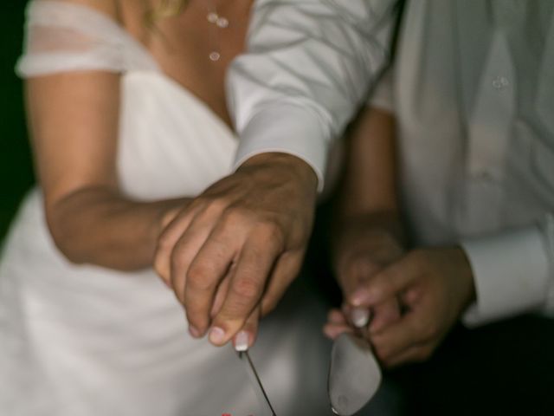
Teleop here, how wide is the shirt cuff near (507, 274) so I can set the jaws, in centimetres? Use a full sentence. The shirt cuff near (507, 274) is roughly 8.3 centimetres across.
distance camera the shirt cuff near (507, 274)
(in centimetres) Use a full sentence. The shirt cuff near (507, 274) sits 85.1 centimetres from the camera.
